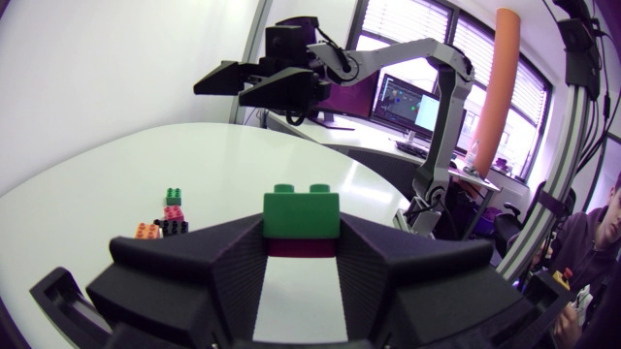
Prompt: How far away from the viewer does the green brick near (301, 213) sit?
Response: It's 9.1 centimetres away.

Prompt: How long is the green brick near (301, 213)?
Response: Maybe 3.3 centimetres.

